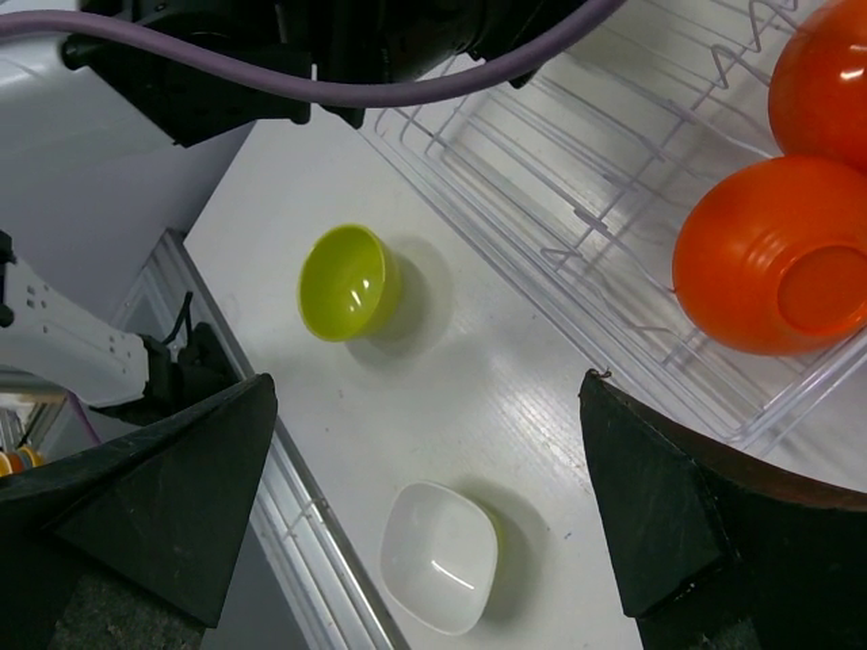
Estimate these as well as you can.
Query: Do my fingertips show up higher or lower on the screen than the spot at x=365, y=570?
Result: Higher.
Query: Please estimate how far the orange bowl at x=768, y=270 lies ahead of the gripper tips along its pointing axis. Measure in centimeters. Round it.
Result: 10 cm.
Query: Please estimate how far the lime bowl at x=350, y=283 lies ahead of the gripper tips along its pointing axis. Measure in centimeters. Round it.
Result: 30 cm.
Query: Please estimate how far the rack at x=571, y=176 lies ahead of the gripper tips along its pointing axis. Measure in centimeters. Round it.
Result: 30 cm.
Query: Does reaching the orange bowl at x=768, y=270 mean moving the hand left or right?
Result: Right.
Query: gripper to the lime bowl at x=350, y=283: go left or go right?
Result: Left.
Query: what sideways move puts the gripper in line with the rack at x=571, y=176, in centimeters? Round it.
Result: Right 11 cm.
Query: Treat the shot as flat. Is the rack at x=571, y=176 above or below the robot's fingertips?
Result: Above.
